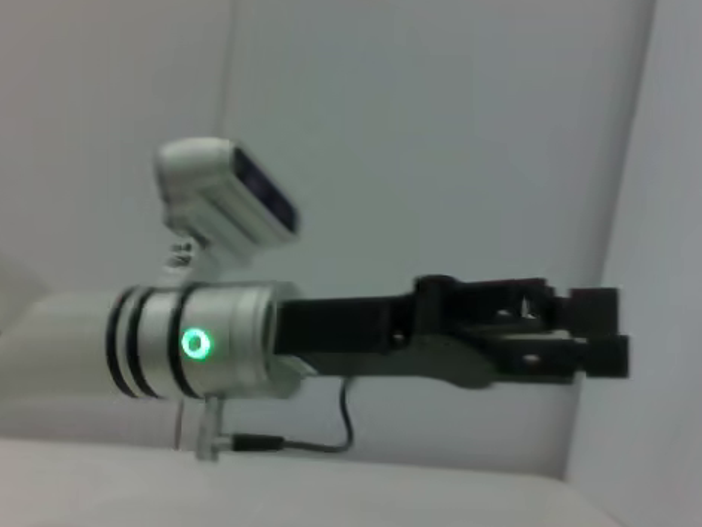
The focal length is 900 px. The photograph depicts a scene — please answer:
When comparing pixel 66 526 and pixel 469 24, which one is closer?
pixel 66 526

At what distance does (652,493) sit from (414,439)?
223 millimetres

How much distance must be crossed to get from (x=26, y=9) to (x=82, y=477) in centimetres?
37.6

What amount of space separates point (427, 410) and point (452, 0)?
0.376 metres

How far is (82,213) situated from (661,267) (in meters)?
0.498

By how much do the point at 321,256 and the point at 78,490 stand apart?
28.7 cm

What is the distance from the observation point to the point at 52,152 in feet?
2.479

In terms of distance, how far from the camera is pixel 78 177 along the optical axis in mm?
763

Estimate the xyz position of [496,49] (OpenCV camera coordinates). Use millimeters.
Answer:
(128, -189, 809)

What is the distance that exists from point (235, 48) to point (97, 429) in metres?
0.359

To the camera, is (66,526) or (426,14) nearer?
(66,526)

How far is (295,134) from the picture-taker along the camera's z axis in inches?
30.99

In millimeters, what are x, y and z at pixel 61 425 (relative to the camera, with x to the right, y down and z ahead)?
(-259, 145, 801)

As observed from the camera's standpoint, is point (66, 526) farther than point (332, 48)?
No

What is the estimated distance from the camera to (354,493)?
2.536 ft

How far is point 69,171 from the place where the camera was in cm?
76.1

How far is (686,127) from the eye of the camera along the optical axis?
77.5cm

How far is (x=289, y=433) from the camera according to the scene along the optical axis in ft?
2.762

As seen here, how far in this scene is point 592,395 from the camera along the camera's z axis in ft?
2.843

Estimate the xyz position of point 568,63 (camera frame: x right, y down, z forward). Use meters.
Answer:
(0.197, -0.181, 0.827)

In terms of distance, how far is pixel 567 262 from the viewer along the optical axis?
869mm
